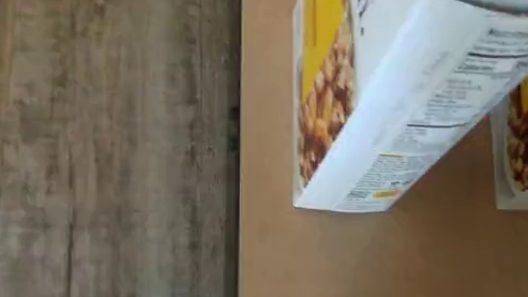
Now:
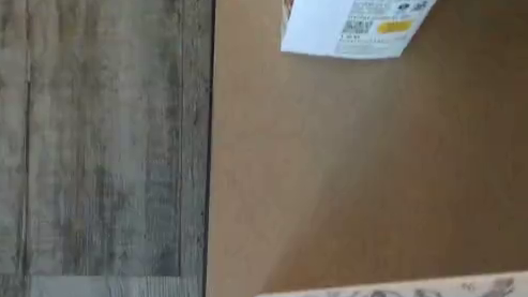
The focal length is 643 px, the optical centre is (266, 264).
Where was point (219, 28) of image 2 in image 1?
[243, 188]
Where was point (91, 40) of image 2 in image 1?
[124, 188]
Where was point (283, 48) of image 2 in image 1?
[296, 205]
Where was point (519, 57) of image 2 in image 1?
[479, 210]
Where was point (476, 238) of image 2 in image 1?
out of view
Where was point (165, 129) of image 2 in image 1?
[187, 261]
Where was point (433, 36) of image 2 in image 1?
[411, 195]
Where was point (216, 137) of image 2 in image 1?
[243, 276]
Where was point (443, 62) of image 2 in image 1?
[421, 215]
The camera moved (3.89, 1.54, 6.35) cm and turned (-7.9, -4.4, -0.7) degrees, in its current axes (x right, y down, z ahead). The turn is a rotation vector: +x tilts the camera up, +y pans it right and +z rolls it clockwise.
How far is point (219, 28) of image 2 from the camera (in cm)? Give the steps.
Same point in image 1: (243, 188)
Lens distortion: small
Corrected for the turn = (243, 188) rotated by (7.9, 4.4, 0.7) degrees = (294, 96)
Parallax in x = 294 − 219 = 75 px
Pixels from centre = 294 − 266 = 28 px
Depth = (focal length × move right − pixels from centre × move ahead) ÷ parallax = (643 × 3.89 − 28 × 6.35) ÷ 75 = (2501.27 − 177.8) ÷ 75 = 2323.47 ÷ 75 = 31.0 cm
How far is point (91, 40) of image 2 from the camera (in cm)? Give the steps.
Same point in image 1: (124, 188)
Lens distortion: small
Corrected for the turn = (124, 188) rotated by (7.9, 4.4, 0.7) degrees = (174, 96)
Parallax in x = 174 − 91 = 83 px
Pixels from centre = 174 − 266 = -92 px
Depth = (focal length × move right − pixels from centre × move ahead) ÷ parallax = (643 × 3.89 − (-92) × 6.35) ÷ 83 = (2501.27 − (-584.2)) ÷ 83 = 3085.47 ÷ 83 = 37.2 cm
